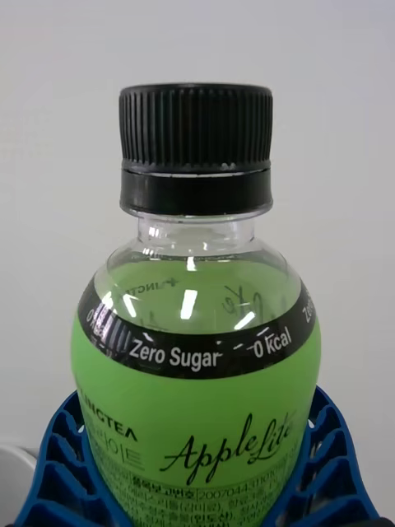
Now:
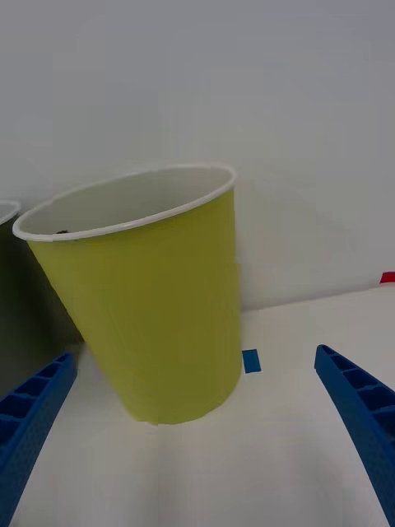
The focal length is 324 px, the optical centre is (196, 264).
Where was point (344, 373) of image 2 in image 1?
on the gripper
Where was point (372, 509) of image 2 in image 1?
out of view
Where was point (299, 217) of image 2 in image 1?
out of view
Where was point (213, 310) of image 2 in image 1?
out of view
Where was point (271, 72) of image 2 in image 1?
out of view
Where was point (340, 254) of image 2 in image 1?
out of view
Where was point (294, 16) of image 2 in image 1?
out of view
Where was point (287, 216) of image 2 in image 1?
out of view
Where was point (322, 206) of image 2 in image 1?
out of view
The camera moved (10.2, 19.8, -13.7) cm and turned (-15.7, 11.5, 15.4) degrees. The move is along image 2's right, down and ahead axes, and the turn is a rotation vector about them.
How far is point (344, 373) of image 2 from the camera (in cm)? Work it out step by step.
In image 1: it moves with the camera, so can't triangulate
Depth by eye: about 12.3 cm
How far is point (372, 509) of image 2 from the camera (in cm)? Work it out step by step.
In image 1: out of view, so can't triangulate
Depth by eye: about 24.3 cm
